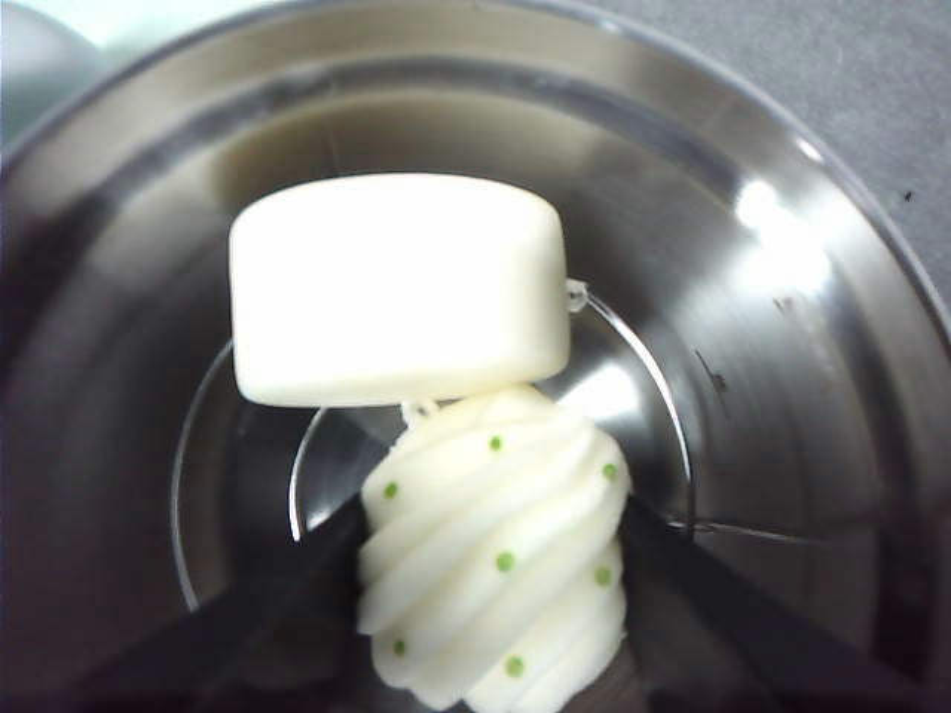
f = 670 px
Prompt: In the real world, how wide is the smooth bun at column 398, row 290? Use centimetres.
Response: 3.6 cm

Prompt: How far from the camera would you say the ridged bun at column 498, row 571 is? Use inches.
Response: 3.8 in

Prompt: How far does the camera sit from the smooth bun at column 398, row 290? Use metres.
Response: 0.102 m

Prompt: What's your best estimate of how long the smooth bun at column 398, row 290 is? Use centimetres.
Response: 5.5 cm

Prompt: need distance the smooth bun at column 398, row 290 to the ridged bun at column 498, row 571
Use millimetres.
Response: 44 mm

